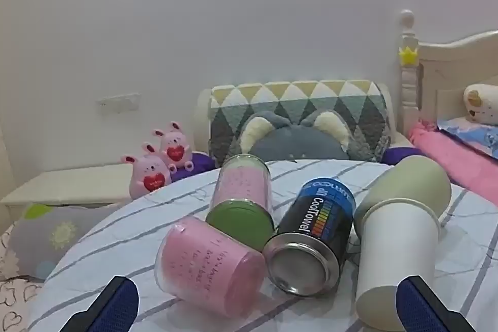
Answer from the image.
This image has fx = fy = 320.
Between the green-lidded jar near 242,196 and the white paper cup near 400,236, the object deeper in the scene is the green-lidded jar.
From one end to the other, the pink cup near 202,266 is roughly 83 mm.
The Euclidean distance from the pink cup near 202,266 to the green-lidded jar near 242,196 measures 93 mm.
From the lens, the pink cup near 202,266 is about 221 mm away.
